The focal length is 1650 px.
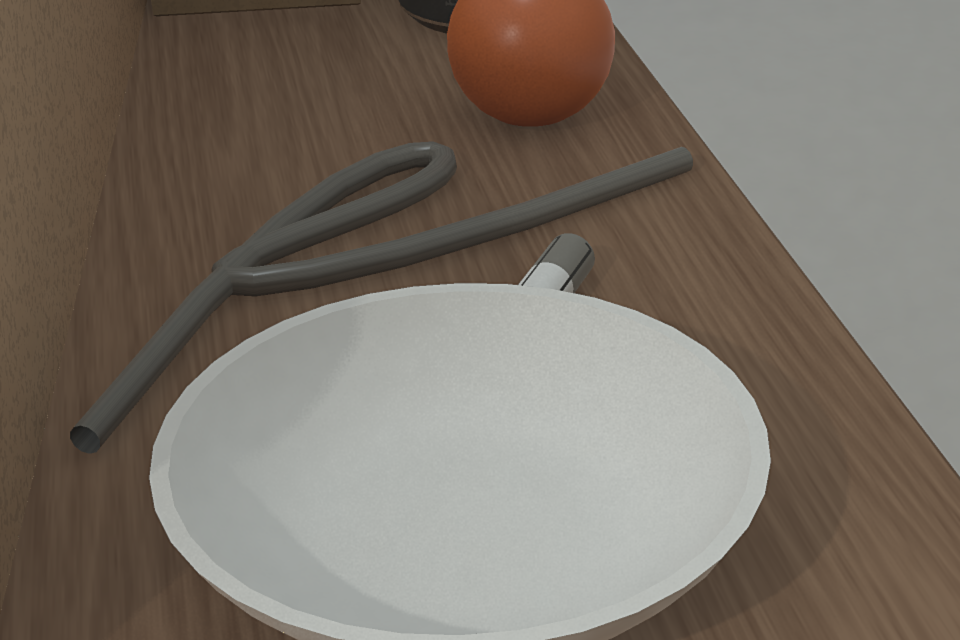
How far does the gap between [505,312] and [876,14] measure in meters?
2.200

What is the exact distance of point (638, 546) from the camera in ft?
0.900

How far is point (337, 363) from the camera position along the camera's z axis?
0.306 metres

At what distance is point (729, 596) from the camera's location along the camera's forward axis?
27.1cm

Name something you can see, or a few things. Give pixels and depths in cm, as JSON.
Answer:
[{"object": "bowl", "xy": [460, 467], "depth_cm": 29.6}]

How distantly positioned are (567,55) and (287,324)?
13.2 cm

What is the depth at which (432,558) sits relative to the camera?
0.902 ft

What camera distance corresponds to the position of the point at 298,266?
35.6cm

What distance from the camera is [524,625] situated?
26.0cm

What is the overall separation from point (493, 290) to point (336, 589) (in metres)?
0.070

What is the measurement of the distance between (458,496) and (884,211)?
1659mm

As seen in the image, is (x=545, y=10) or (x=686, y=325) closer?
(x=686, y=325)

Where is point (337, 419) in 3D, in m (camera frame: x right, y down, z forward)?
(-0.026, 0.018, 0.303)

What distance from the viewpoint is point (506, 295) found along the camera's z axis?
0.311 metres

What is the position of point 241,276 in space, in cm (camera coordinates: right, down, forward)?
(-5.1, -0.9, 35.4)

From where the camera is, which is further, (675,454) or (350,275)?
(350,275)

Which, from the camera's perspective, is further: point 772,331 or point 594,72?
point 594,72

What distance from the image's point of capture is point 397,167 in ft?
1.325
